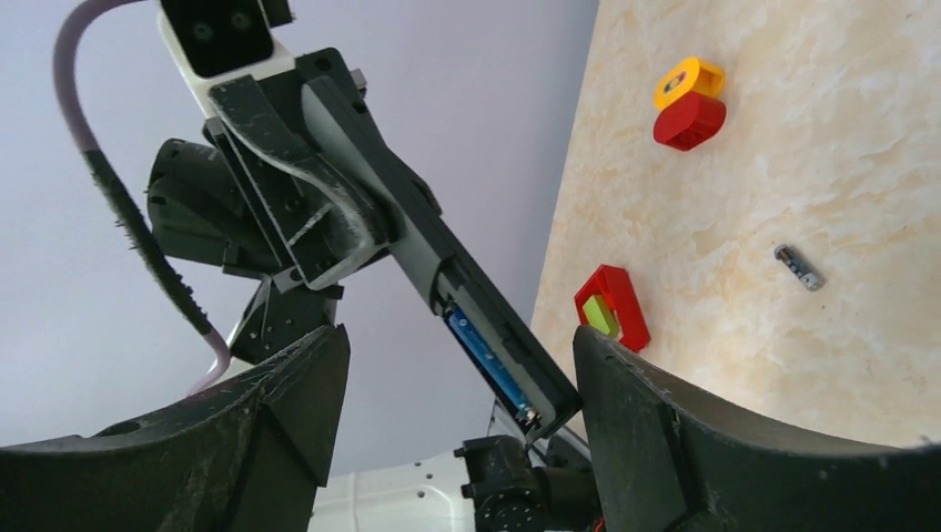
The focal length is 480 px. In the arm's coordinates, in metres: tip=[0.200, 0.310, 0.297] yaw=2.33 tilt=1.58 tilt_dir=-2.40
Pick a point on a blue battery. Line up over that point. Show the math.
Blue battery: at (465, 331)
Where the gripper would land: (457, 335)
Gap right in the image ≈ 0.004 m
Gap up in the image ≈ -0.001 m
Image right, in the arm's axes = (cos(yaw), sin(yaw)) = (cos(2.33), sin(2.33)) = (-0.688, 0.725)
Image up, in the arm's axes = (-sin(yaw), cos(yaw)) = (-0.725, -0.688)
Move = gap right × image right + gap up × image up = 0.004 × (-0.688, 0.725) + (-0.001) × (-0.725, -0.688) = (-0.002, 0.004) m
Goal = tip + move = (0.200, 0.310) + (-0.002, 0.004) = (0.198, 0.314) m
Distance to move = √((-0.002)² + 0.004²) = 0.004 m
Lined up before the move (within 0.02 m)? 0.004 < 0.02, so yes
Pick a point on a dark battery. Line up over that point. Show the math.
Dark battery: at (786, 254)
Where the gripper would land: (457, 335)
Gap right in the image ≈ -0.037 m, after correcting for the viewing angle (in raw pixels, the point is right of the landing spot)
Gap up in the image ≈ 0.155 m
Image right, in the arm's axes = (cos(yaw), sin(yaw)) = (cos(2.33), sin(2.33)) = (-0.688, 0.725)
Image up, in the arm's axes = (-sin(yaw), cos(yaw)) = (-0.725, -0.688)
Move = gap right × image right + gap up × image up = -0.037 × (-0.688, 0.725) + 0.155 × (-0.725, -0.688) = (-0.087, -0.133) m
Goal = tip + move = (0.200, 0.310) + (-0.087, -0.133) = (0.113, 0.177) m
Distance to move = √((-0.087)² + (-0.133)²) = 0.159 m
Lined up before the move (within 0.02 m)? 0.159 ≥ 0.02, so no
